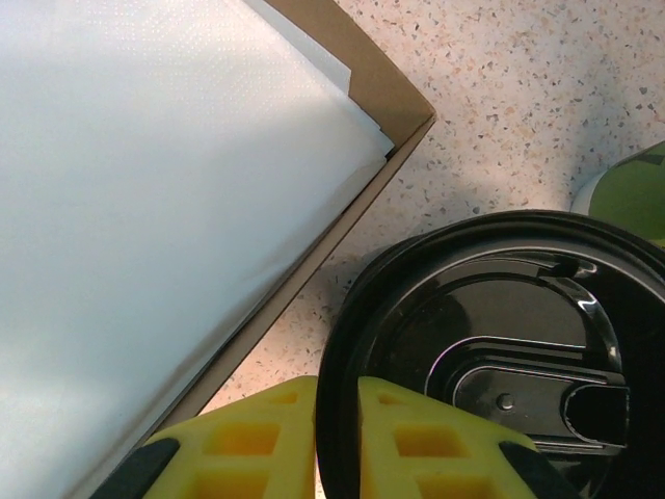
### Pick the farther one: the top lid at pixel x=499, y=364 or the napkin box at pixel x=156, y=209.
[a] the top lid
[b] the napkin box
[b]

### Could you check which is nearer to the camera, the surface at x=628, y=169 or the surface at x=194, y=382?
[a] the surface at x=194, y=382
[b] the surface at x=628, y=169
[a]

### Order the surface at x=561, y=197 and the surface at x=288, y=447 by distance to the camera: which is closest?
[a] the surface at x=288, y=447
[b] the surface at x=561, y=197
[a]

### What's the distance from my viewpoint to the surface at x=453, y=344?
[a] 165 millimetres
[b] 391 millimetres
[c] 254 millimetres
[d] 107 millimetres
[d]

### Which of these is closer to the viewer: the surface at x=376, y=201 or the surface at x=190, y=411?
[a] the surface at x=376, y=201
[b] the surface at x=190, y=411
[b]

